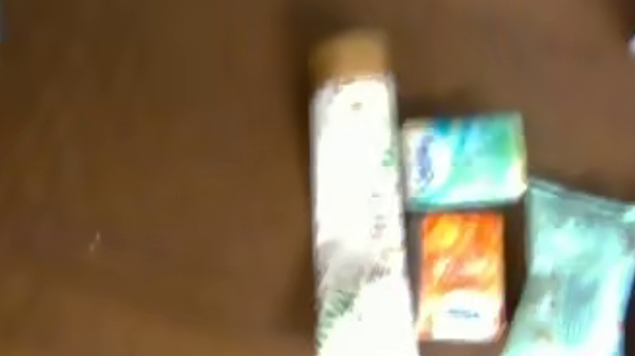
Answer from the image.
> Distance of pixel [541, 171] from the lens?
453 millimeters
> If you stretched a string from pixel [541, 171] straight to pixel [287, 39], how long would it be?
193 millimeters
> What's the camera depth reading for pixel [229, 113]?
416 millimeters
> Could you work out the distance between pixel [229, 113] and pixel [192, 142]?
31 millimeters
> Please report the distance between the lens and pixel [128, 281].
384 millimeters
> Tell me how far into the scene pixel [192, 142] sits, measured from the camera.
407 millimeters
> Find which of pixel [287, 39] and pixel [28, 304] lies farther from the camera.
pixel [287, 39]
